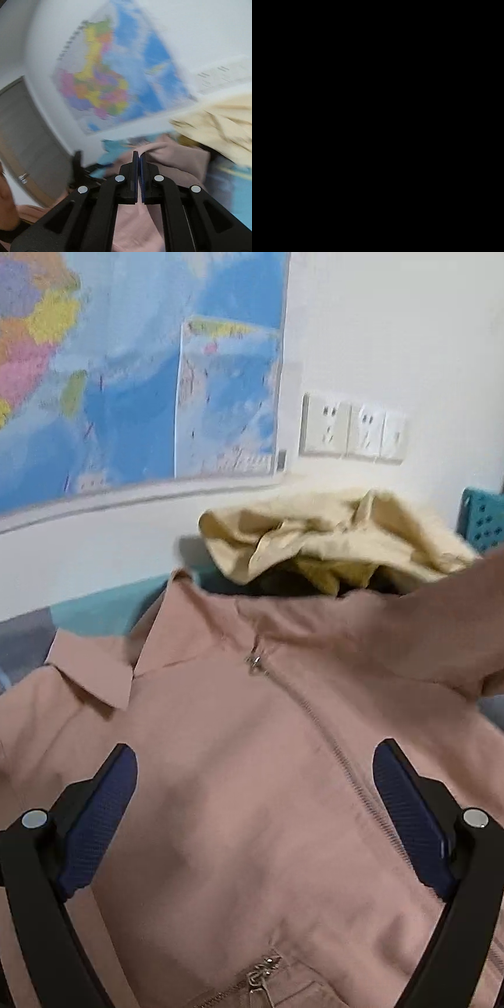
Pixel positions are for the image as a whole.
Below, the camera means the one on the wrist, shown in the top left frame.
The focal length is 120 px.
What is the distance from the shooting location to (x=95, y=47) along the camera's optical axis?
0.505 meters

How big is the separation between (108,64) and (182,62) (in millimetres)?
342

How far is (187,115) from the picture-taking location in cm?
39.6

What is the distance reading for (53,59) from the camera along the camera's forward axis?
0.709 m

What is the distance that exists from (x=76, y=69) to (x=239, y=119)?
2.748ft

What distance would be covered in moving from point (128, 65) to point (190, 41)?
0.290 meters

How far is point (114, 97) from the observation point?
629 mm

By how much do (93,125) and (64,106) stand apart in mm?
341

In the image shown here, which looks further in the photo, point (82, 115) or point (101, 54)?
point (82, 115)

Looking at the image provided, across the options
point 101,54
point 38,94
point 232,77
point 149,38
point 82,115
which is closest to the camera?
point 232,77

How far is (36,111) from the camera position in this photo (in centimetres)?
126.9

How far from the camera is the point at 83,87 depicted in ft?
2.321

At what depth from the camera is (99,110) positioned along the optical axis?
2.443 ft

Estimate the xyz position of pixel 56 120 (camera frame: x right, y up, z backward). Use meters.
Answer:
(-0.819, 0.057, -1.223)

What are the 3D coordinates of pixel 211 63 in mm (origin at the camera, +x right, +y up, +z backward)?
(303, 228, -300)

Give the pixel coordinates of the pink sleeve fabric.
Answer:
(174, 155)

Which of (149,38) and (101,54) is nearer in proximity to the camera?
(149,38)

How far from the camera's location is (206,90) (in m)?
0.373
